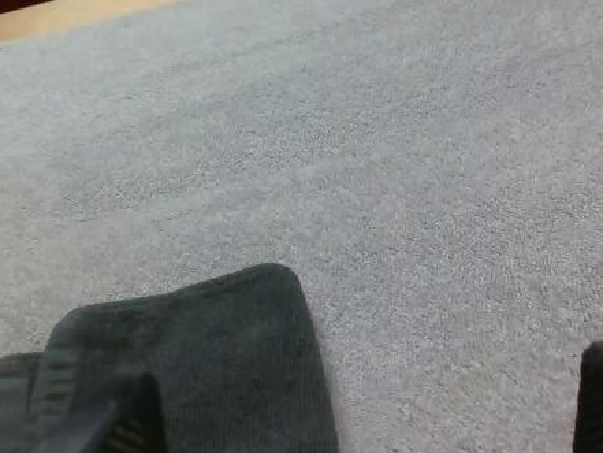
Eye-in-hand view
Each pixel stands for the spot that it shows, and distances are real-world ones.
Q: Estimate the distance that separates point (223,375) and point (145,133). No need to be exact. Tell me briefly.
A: Straight-line distance, point (223,375) to point (145,133): 211mm.
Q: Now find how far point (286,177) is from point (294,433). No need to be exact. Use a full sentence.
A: Taking depth into account, point (294,433) and point (286,177) are 173mm apart.
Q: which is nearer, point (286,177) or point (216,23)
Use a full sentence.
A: Comparing how far point (286,177) and point (216,23) are from the camera, the nearer is point (286,177).
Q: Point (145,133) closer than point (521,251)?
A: No
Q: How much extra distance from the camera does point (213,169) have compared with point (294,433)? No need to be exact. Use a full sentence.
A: The front-to-back separation from point (294,433) back to point (213,169) is 148mm.
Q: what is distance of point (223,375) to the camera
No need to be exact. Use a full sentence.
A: Point (223,375) is at a depth of 367mm.
